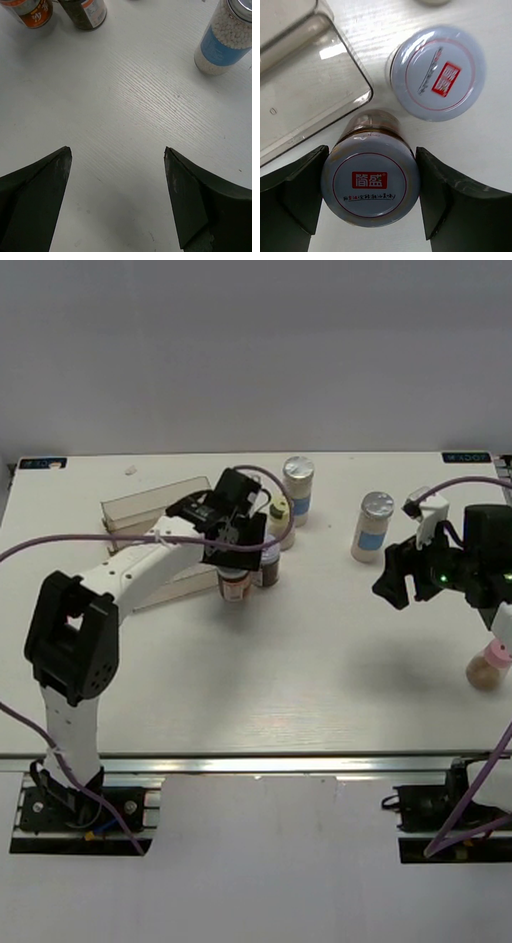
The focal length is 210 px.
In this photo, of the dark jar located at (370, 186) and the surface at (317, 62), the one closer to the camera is the dark jar located at (370, 186).
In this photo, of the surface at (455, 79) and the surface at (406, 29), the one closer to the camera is the surface at (455, 79).
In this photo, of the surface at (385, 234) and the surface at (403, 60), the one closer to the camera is the surface at (403, 60).
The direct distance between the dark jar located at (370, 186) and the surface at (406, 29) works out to 16.9 cm.
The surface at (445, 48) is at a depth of 12.8 cm.
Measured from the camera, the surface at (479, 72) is 13.4 cm away.
